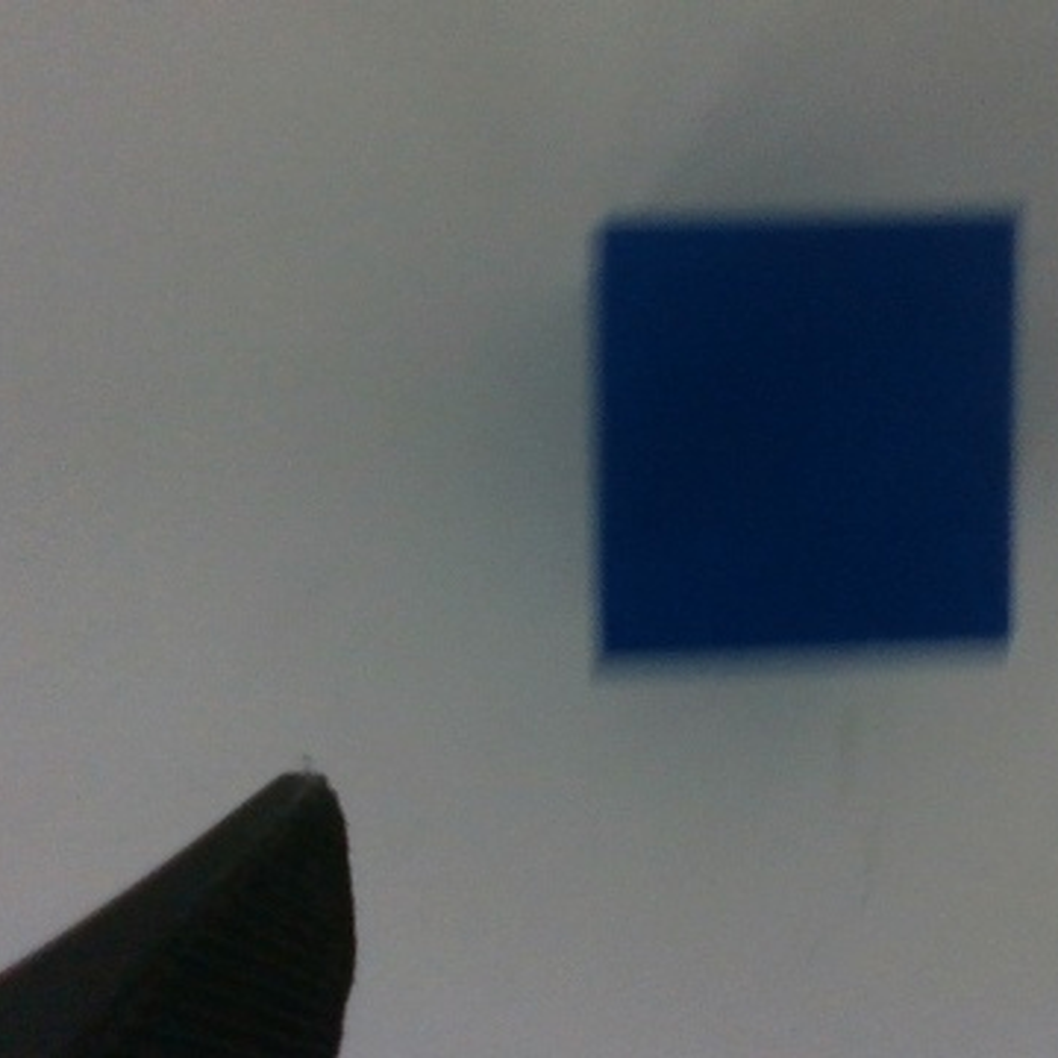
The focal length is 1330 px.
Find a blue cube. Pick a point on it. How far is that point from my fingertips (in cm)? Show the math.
Where the fingertips would meet: at (753, 880), depth: about 11.9 cm
Blue cube: at (812, 442), depth: about 15.3 cm
Forward = object depth - fingertip depth = 15.3 - 11.9 = 3.4 cm
Right of the fingertips: about 0.9 cm
Down from the fingertips: about -4.1 cm
Total distance = sqrt(forward^2 + right^2 + down^2) = sqrt(3.4^2 + 0.9^2 + (-4.1)^2) = 5.4 cm
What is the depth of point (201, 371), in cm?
19.8
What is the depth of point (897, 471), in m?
0.15
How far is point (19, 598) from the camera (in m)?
0.20
